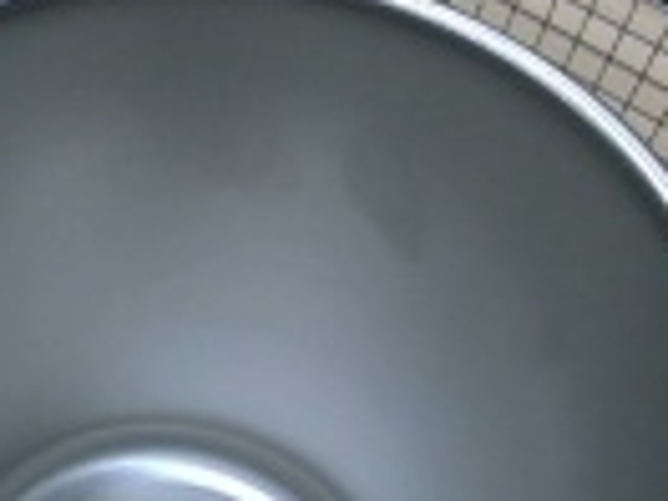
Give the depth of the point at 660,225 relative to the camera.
10.1 centimeters
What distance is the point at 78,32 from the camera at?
10.6 centimeters
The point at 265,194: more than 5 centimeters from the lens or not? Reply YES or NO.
YES
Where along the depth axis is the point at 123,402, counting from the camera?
13.4 centimeters
